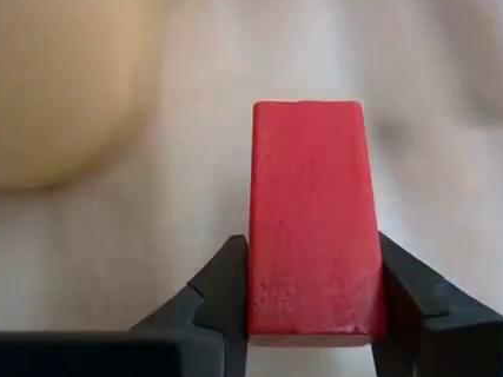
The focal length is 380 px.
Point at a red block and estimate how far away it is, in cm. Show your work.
Position in the image: (309, 211)
Edges: (250, 223), (376, 223)
Apparent size = 376 - 250 = 126 px
Physical size ≈ 2.8 cm
Distance = focal length · physical size / apparent size = 380 · 2.8 / 126 = 8.4 cm
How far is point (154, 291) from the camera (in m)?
0.14
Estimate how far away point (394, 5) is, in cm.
18.2
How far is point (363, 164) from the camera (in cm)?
9.2
